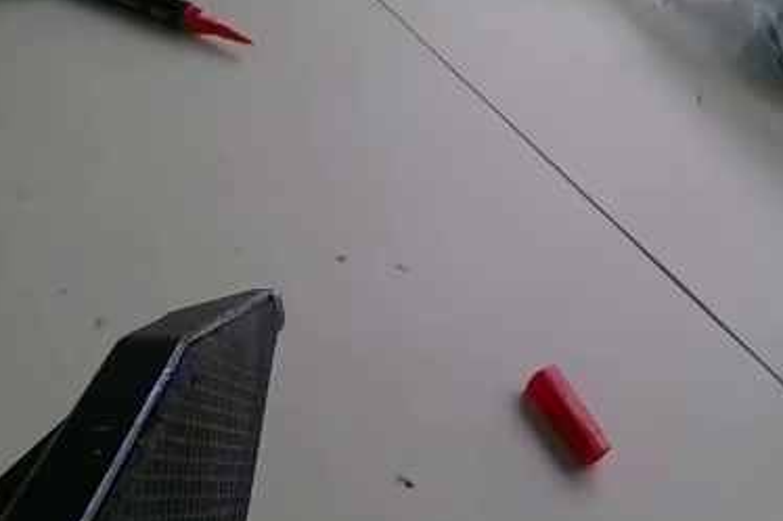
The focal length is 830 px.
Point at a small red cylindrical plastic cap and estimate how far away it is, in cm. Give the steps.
Location: (547, 394)
Opposite edges: (536, 375), (597, 460)
Size in pixels = sqrt((597 - 536)^2 + (460 - 375)^2) = 105 px
True size: about 3.2 cm
Distance = focal length * true size / size in pixels = 830 * 3.2 / 105 = 25.3 cm
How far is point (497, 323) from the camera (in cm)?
28.3
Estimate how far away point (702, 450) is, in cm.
27.3
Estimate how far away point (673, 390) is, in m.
0.289
